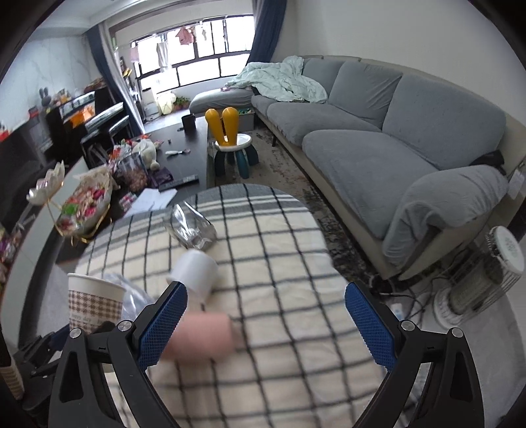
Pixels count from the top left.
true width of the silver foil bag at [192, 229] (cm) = 6
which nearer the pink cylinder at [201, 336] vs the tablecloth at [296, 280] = pink cylinder
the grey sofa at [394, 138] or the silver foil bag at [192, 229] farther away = grey sofa
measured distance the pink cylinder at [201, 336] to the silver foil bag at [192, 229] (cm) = 19
